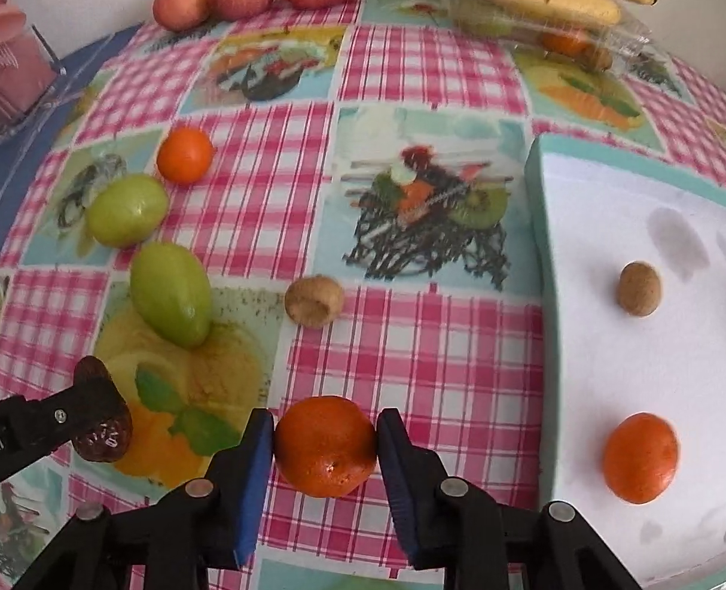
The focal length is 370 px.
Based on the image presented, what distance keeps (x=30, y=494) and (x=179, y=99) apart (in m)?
0.305

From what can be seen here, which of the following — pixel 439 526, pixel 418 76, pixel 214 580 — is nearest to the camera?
pixel 439 526

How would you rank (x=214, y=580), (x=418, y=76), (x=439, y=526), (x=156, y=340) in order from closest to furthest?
(x=439, y=526)
(x=214, y=580)
(x=156, y=340)
(x=418, y=76)

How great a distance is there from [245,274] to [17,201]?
0.285 m

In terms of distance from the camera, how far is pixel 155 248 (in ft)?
0.484

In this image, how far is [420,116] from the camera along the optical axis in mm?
201

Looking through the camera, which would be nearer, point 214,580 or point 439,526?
point 439,526

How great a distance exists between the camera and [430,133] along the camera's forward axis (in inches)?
7.73

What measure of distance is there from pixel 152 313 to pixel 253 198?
0.084 meters

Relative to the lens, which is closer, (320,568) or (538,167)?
(320,568)

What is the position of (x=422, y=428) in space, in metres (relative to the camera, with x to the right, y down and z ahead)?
(0.026, 0.054, 0.144)

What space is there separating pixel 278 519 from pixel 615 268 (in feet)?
0.665

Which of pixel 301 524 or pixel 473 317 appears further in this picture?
pixel 473 317

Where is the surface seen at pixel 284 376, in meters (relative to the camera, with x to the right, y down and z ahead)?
(-0.034, 0.036, 0.155)

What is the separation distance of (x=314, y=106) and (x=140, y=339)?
173mm

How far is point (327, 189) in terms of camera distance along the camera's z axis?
18.9 centimetres

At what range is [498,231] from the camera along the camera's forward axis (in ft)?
0.572

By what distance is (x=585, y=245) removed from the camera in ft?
0.539

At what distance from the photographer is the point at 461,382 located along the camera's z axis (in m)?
0.150

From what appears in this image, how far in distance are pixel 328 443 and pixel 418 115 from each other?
18.6cm

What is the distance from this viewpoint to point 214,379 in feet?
0.513

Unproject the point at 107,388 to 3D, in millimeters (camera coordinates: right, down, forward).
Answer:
(-110, 39, 127)

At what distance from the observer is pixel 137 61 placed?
0.892ft
